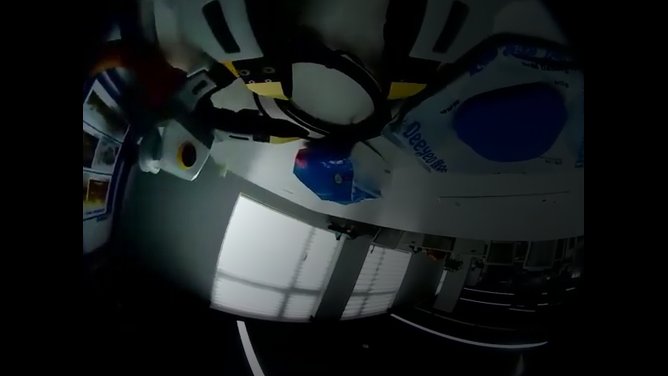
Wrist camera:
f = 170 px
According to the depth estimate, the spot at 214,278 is one hundred sixty-five centimetres from the camera.
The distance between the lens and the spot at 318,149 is twenty-five centimetres.
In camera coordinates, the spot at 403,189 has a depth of thirty-three centimetres.
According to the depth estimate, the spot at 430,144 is thirteen centimetres from the camera.
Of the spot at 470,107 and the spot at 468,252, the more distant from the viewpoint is the spot at 468,252.
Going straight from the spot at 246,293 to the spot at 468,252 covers three hundred fifty-one centimetres.
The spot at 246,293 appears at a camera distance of one hundred ninety-one centimetres.
